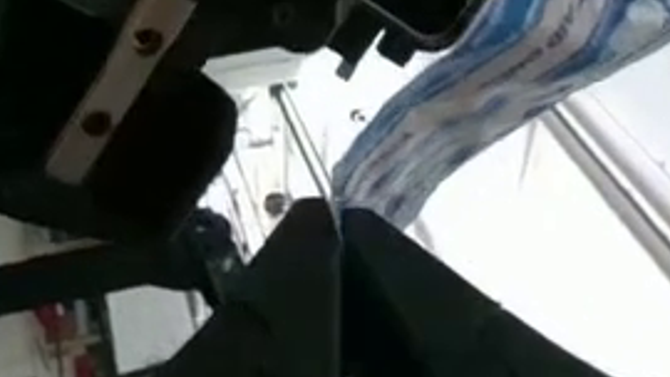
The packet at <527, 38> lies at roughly 10.0 cm from the camera.
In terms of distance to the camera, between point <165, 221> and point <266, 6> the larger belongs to point <165, 221>.
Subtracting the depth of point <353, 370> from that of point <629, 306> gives 319.7 cm.
